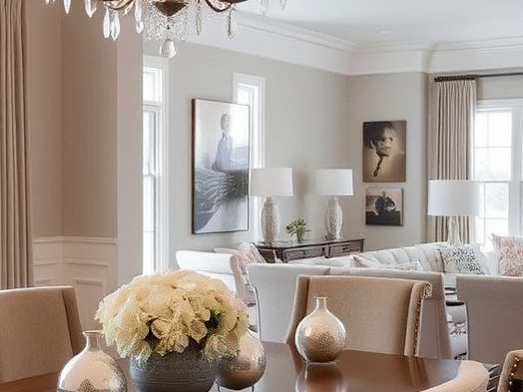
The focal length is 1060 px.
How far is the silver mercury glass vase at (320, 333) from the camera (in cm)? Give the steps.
Edges: (320, 295), (320, 363)
Actual span: about 20.5 cm
Span in pixels = 363 - 295 = 68 px
Depth = focal length * actual span / span in pixels = 1060 * 20.5 / 68 = 319.6 cm
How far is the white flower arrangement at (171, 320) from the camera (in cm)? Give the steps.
Edges: (95, 315), (247, 313)
Actual span: about 36.5 cm
Span in pixels = sqrt((247 - 95)^2 + (315 - 313)^2) = 152 px
Depth = focal length * actual span / span in pixels = 1060 * 36.5 / 152 = 254.5 cm
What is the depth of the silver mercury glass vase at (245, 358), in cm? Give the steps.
Edges: (261, 341), (221, 387)
Actual span: about 15.9 cm
Span in pixels = sqrt((261 - 221)^2 + (387 - 341)^2) = 61 px
Depth = focal length * actual span / span in pixels = 1060 * 15.9 / 61 = 276.3 cm
